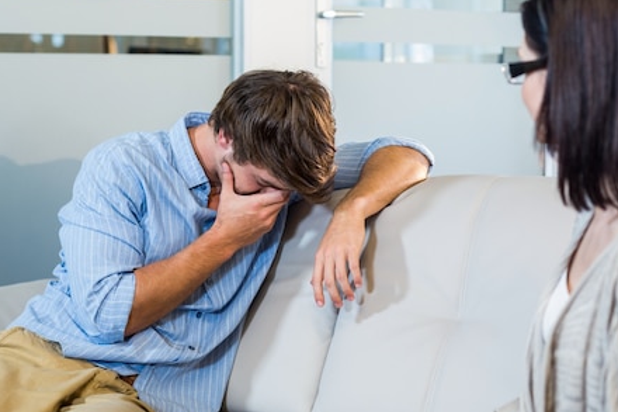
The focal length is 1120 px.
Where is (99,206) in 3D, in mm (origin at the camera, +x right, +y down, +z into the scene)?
(-382, 0, 2049)

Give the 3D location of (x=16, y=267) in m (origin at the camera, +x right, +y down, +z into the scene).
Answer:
(-0.85, 0.18, 3.26)

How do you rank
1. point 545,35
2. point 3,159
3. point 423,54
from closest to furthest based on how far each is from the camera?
point 545,35 < point 3,159 < point 423,54

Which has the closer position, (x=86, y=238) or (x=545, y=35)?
(x=545, y=35)

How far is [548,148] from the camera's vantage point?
4.39ft

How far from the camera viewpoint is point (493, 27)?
4158 millimetres

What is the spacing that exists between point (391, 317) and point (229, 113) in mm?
493

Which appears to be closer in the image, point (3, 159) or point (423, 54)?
point (3, 159)

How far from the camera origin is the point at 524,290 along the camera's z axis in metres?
1.97

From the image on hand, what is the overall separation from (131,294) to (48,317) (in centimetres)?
26

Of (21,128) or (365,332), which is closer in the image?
(365,332)

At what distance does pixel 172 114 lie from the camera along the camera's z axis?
11.7 feet

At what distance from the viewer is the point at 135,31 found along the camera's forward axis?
11.4 ft

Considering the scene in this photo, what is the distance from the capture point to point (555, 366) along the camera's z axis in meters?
1.32

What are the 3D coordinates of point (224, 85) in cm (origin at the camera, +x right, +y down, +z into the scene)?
(-28, -39, 366)

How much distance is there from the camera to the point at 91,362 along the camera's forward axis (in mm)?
2101

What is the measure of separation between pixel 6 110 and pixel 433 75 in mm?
1541

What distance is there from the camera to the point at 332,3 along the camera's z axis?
378 centimetres

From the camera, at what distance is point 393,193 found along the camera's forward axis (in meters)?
2.23

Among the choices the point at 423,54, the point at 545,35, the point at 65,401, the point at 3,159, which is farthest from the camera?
the point at 423,54

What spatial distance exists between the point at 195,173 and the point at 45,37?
4.46ft

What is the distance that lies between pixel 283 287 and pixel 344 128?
1624 mm

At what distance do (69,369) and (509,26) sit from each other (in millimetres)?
2630
